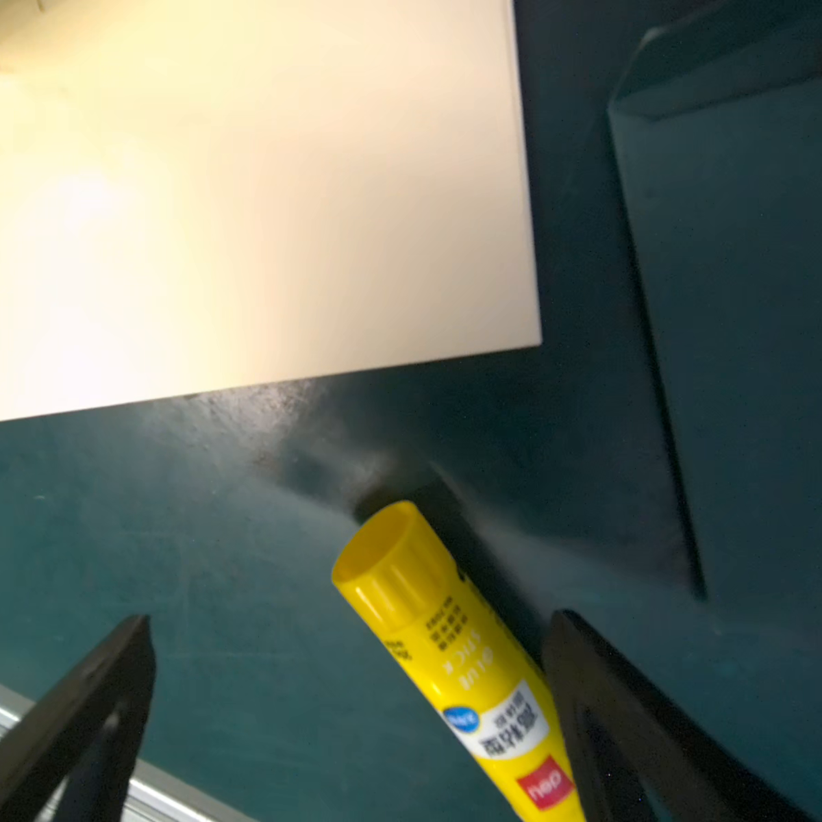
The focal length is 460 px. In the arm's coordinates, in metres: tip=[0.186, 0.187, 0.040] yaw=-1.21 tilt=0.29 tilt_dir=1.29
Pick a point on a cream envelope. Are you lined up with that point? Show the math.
Cream envelope: pixel (148, 198)
Going straight down, the gripper lands at: (378, 601)
Offset right in the picture ~ -0.060 m
Offset up in the picture ~ 0.084 m
Picture right, in the arm's axes = (cos(yaw), sin(yaw)) = (cos(-1.21), sin(-1.21)) = (0.353, -0.936)
Picture up, in the arm's axes = (-sin(yaw), cos(yaw)) = (0.936, 0.353)
Move = offset right * picture right + offset up * picture up = -0.060 * (0.353, -0.936) + 0.084 * (0.936, 0.353) = (0.057, 0.086) m
Goal = tip + move = (0.186, 0.187) + (0.057, 0.086) = (0.243, 0.273) m
Length of the move = sqrt(0.057**2 + 0.086**2) = 0.103 m
Lined up (within 0.02 m)? 0.103 >= 0.02, so no
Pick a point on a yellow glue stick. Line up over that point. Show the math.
Yellow glue stick: pixel (399, 580)
Going straight down, the gripper lands at: (378, 601)
Offset right in the picture ~ 0.005 m
Offset up in the picture ~ 0.005 m
Picture right, in the arm's axes = (cos(yaw), sin(yaw)) = (cos(-1.21), sin(-1.21)) = (0.353, -0.936)
Picture up, in the arm's axes = (-sin(yaw), cos(yaw)) = (0.936, 0.353)
Move = offset right * picture right + offset up * picture up = 0.005 * (0.353, -0.936) + 0.005 * (0.936, 0.353) = (0.006, -0.003) m
Goal = tip + move = (0.186, 0.187) + (0.006, -0.003) = (0.192, 0.184) m
Length of the move = sqrt(0.006**2 + (-0.003)**2) = 0.007 m
Lined up already (within 0.02 m)? 0.007 < 0.02, so yes
